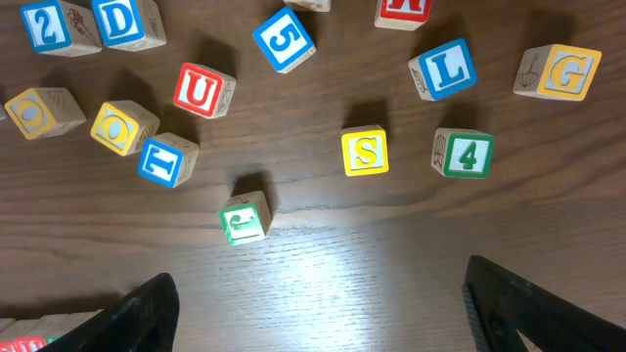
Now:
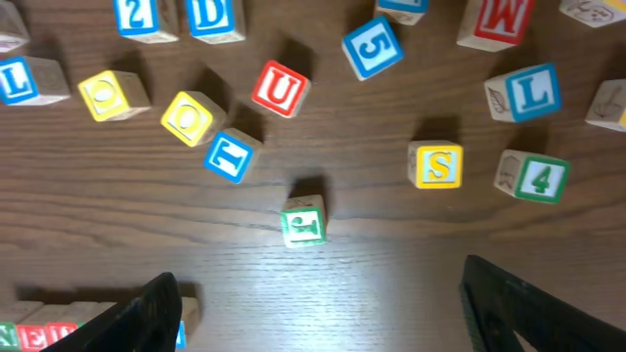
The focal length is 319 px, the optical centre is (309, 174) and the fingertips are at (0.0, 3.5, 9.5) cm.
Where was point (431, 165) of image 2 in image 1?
[357, 151]
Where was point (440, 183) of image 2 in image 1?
[368, 169]
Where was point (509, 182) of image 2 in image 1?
[439, 161]
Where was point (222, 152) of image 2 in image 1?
[153, 158]
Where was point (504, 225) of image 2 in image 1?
[446, 203]
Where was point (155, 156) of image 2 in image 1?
[97, 168]
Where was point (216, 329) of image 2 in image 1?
[182, 329]
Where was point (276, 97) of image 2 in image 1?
[196, 99]
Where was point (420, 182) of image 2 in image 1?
[348, 170]
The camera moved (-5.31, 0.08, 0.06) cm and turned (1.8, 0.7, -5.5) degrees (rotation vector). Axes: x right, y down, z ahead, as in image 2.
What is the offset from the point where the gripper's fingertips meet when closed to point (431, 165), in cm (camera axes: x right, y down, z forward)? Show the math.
In image 1: (357, 151)
Lens distortion: small
With the camera's turn undone = (357, 151) rotated by (-1.8, -0.7, 5.5) degrees = (354, 166)
Shift in x = 354 - 431 = -77 px
Pixels from centre = 354 - 309 = 45 px
Depth = (focal length * move right - pixels from centre * move ahead) / shift = (319 * (-5.31) - 45 * 0.06) / (-77) = (-1693.89 - 2.7) / (-77) = -1696.59 / (-77) = 22.0 cm
Right of the camera = (x - centre x) * depth / focal length = (431 - 309) * 22.0 / 319 = 8.4 cm
Down from the camera = (y - centre y) * depth / focal length = (165 - 174) * 22.0 / 319 = -0.6 cm
From the fingertips = (right, down, depth) - fingertips = (8.4, -0.6, 22.0) - (0.0, 3.5, 9.5) = (8.4, -4.1, 12.5) cm
Between the fingers? no
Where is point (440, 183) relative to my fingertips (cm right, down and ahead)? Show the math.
In image 1: (368, 169)
Lens distortion: small
With the camera's turn undone = (368, 169) rotated by (-1.8, -0.7, 5.5) degrees = (364, 184)
Shift in x = 364 - 440 = -76 px
Pixels from centre = 364 - 309 = 55 px
Depth = (focal length * move right - pixels from centre * move ahead) / shift = (319 * (-5.31) - 55 * 0.06) / (-76) = (-1693.89 - 3.3) / (-76) = -1697.19 / (-76) = 22.3 cm
Right of the camera = (x - centre x) * depth / focal length = (440 - 309) * 22.3 / 319 = 9.2 cm
Down from the camera = (y - centre y) * depth / focal length = (183 - 174) * 22.3 / 319 = 0.6 cm
From the fingertips = (right, down, depth) - fingertips = (9.2, 0.6, 22.3) - (0.0, 3.5, 9.5) = (9.2, -2.9, 12.8) cm
Between the fingers? no
